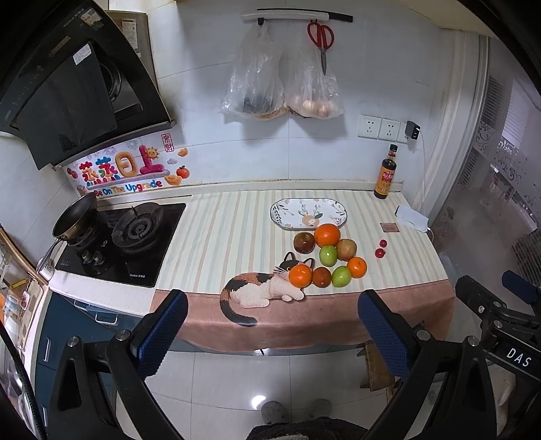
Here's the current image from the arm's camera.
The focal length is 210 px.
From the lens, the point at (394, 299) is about 50.1 cm away.
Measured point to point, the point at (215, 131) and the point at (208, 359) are 121.9 cm apart.
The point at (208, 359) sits 104.5 cm from the camera.
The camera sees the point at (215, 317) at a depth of 49.8 cm.
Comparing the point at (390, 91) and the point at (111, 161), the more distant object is the point at (111, 161).
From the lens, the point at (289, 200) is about 77.1 cm away.
